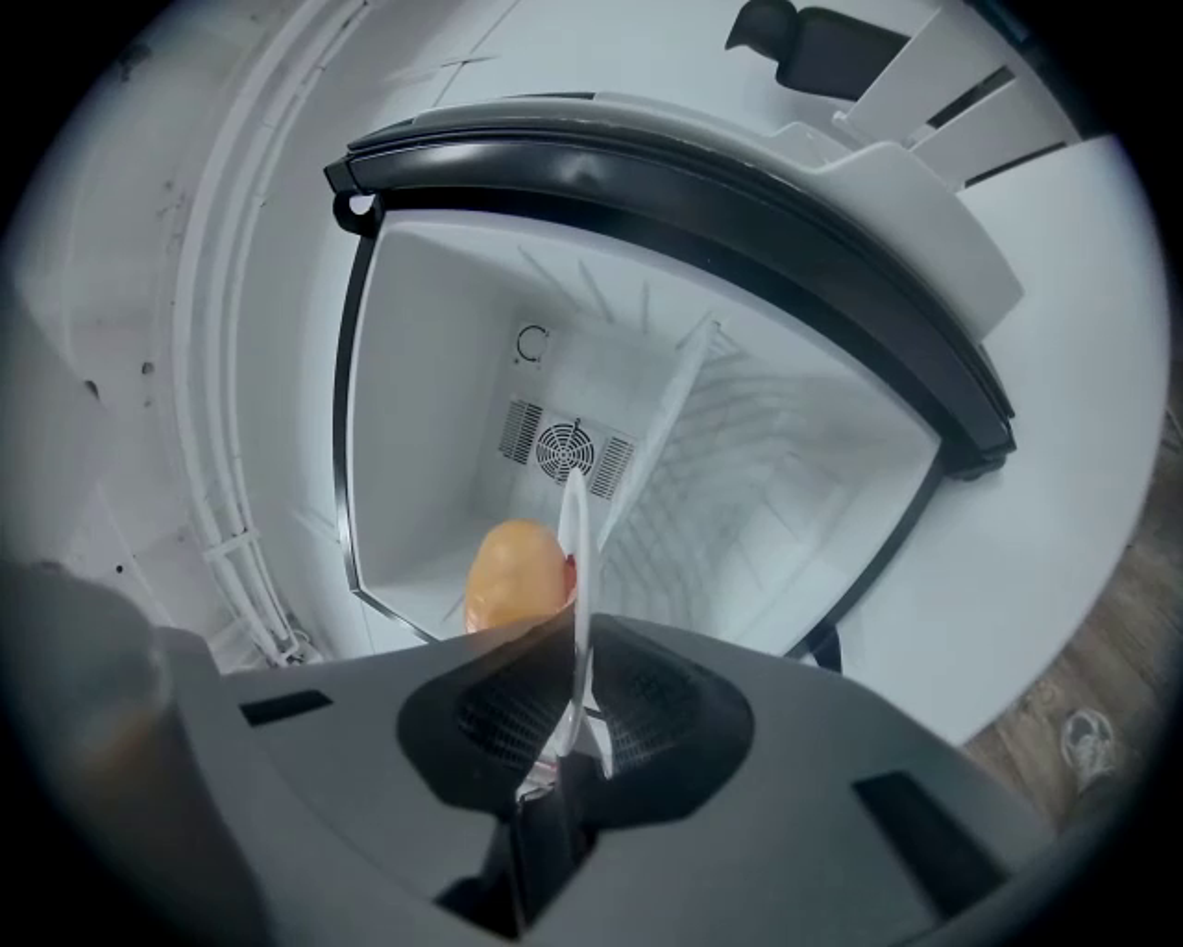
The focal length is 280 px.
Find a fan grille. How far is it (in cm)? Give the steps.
Location: (564, 448)
Edges: (539, 459), (590, 443)
Size in pixels = √((590 - 539)² + (459 - 443)²) = 53 px
Real size ≈ 7.6 cm
Distance from the camera = focal length × real size / size in pixels = 280 × 7.6 / 53 = 40.2 cm
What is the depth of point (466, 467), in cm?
40.4
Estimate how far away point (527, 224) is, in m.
0.122
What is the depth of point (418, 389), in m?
0.246
